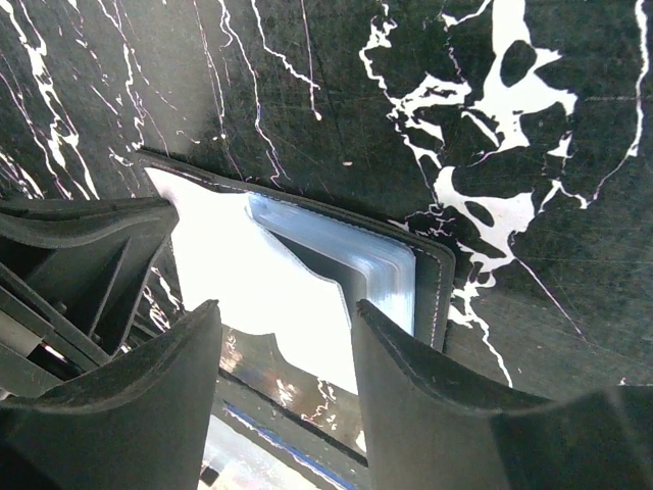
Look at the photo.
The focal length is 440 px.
Find the depth of pixel (462, 137). Measure in centimetres. Reply in plain English. Pixel (462, 137) sits about 11.7 cm away.
Depth estimate for pixel (493, 406), please. Measure in centimetres. Reply in plain English. It's roughly 6.2 cm from the lens.
Estimate depth: pixel (249, 306). Measure in centimetres. Reply in plain English. Roughly 23.4 cm.
Now determine: pixel (571, 242) or pixel (46, 348), which is farther from the camera? Reply in plain English. Pixel (46, 348) is deeper.
